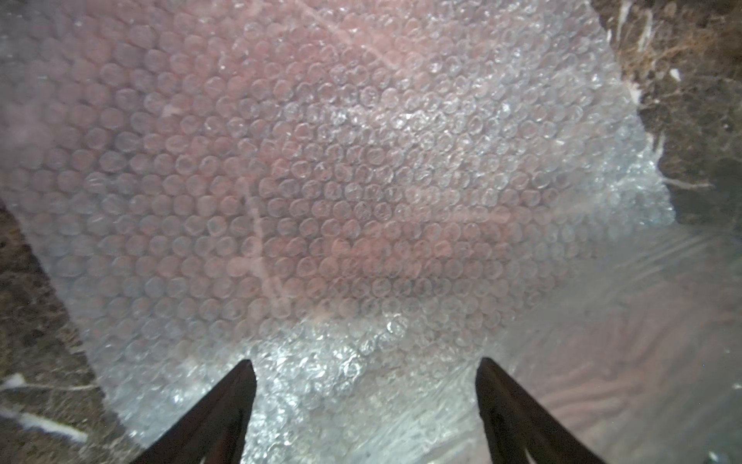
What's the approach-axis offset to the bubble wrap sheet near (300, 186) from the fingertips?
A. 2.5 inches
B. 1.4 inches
A
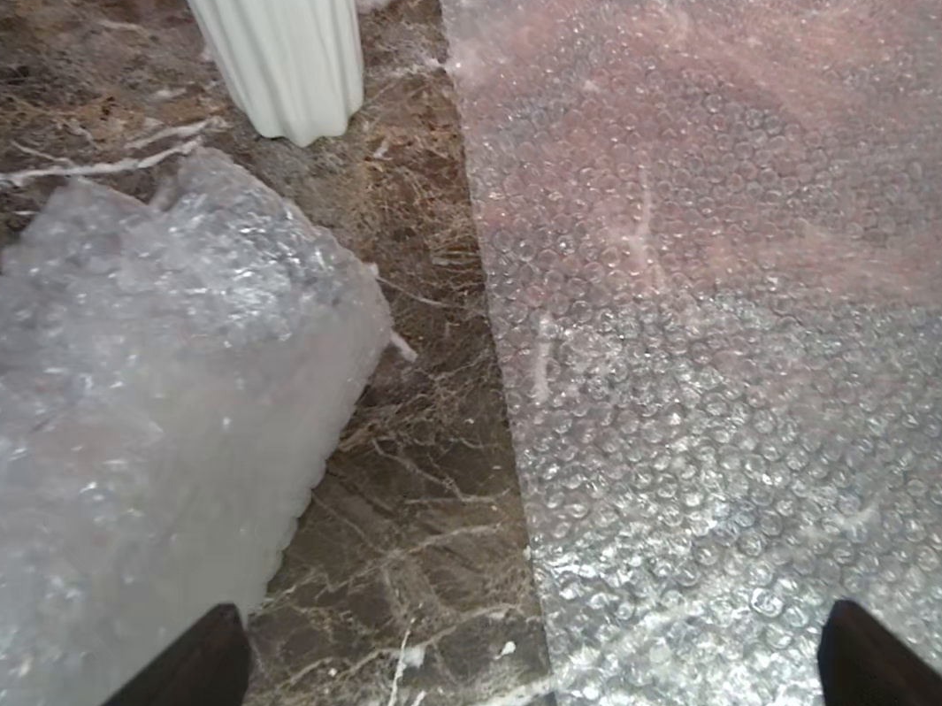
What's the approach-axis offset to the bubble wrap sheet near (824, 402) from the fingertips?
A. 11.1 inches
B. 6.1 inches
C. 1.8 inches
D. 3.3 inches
B
